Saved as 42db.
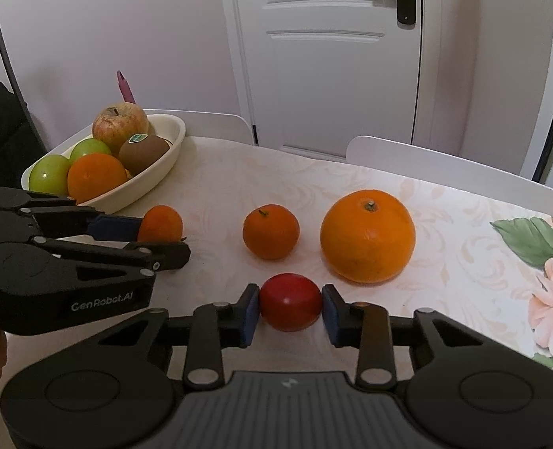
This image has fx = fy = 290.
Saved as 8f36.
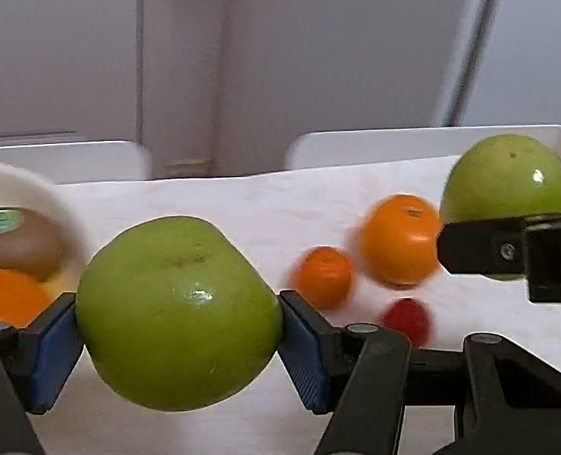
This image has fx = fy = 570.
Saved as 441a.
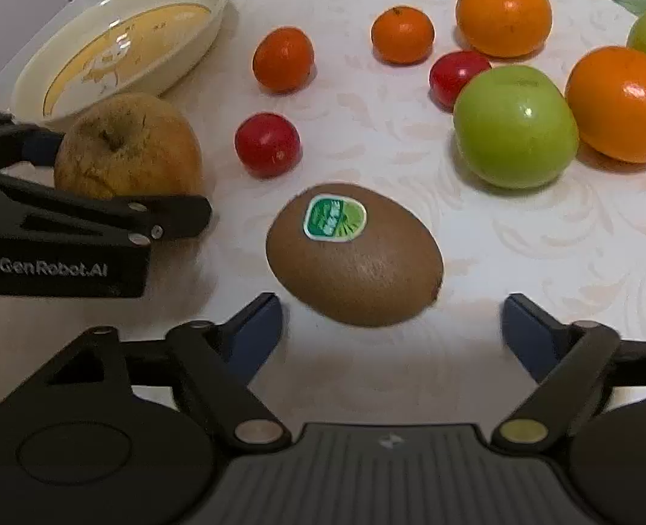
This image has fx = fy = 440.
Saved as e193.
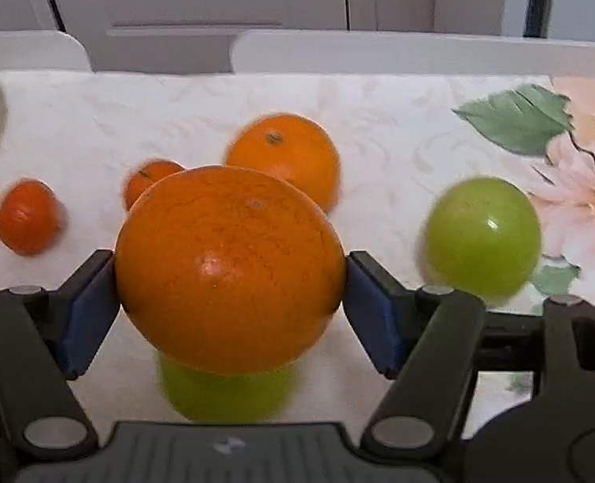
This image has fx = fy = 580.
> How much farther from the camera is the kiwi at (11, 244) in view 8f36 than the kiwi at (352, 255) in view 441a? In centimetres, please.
12.5 cm.
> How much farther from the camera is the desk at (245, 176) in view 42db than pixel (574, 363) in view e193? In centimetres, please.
19.3 cm.
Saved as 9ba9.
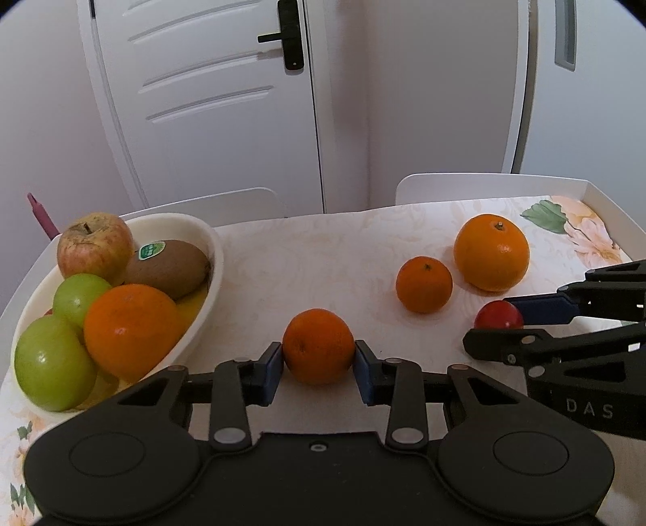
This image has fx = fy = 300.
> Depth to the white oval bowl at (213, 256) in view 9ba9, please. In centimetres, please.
About 19.7 cm.
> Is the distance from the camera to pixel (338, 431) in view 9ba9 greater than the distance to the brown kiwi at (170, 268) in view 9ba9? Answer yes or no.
No.
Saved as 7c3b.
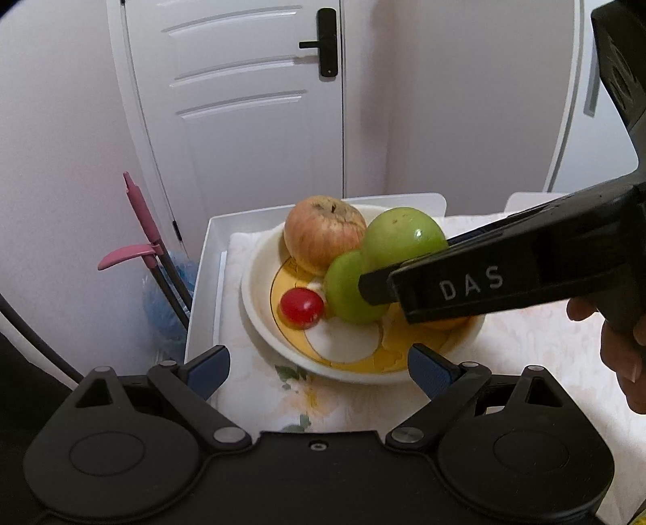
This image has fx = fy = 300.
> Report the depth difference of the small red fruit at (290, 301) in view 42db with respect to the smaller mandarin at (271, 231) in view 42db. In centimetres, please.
About -5.2 cm.
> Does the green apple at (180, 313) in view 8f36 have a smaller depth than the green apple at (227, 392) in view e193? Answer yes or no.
Yes.
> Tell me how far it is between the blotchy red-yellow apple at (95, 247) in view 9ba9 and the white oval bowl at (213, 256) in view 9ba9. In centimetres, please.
About 9.5 cm.
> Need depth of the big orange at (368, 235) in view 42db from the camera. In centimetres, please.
About 15.2 cm.
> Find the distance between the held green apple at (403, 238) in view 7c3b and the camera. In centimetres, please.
About 14.9 cm.
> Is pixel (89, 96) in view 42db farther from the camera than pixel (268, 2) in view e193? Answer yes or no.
No.
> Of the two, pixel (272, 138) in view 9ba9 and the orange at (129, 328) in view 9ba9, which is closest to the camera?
The orange at (129, 328) in view 9ba9.
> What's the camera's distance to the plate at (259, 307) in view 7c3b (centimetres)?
About 22.5 cm.
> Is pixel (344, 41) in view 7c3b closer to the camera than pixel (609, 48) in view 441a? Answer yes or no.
No.
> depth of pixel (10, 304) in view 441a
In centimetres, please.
About 21.7 cm.
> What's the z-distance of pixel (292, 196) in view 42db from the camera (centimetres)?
About 24.2 cm.
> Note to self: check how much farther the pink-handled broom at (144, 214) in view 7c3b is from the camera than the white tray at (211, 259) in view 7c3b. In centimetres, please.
About 10.3 cm.
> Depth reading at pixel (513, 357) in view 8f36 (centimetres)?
About 9.6 cm.
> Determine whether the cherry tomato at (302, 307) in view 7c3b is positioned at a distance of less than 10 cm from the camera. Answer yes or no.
No.
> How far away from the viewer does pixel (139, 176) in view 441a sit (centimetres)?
About 17.1 cm.
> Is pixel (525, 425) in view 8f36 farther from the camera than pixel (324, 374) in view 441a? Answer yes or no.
No.
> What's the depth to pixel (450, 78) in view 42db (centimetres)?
About 79.9 cm.
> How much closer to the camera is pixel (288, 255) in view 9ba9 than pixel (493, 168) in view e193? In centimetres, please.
7.1 cm.
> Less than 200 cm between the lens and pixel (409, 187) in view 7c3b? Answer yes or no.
Yes.
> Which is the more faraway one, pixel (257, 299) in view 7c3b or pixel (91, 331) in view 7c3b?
Pixel (91, 331) in view 7c3b.
